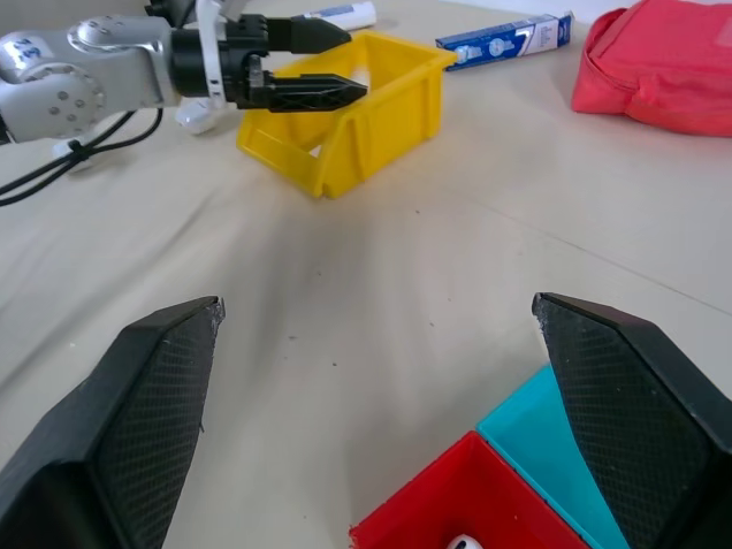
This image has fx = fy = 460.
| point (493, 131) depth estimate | 44.0 centimeters |
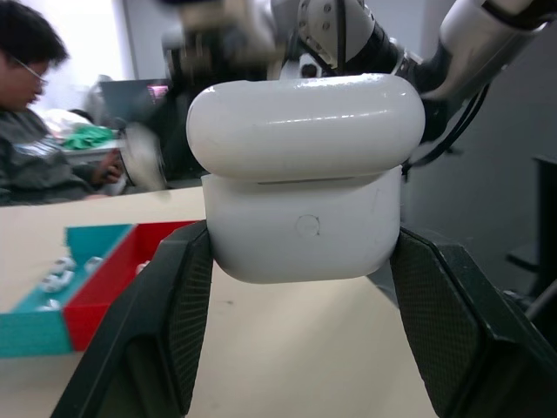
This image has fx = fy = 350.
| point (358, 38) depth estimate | 27.7 centimeters |
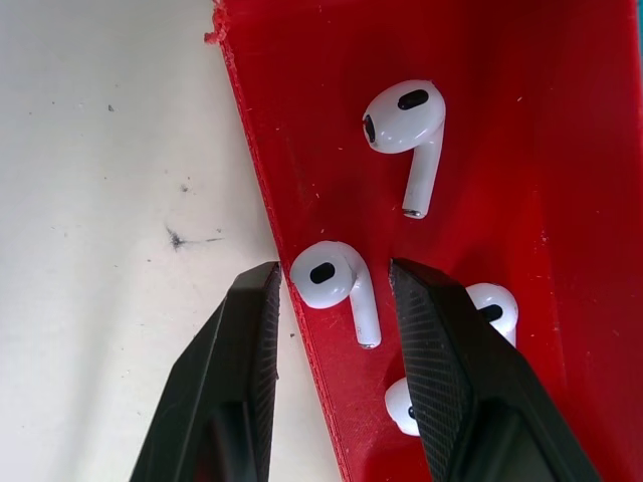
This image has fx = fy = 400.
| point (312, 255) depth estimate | 9.4 centimeters |
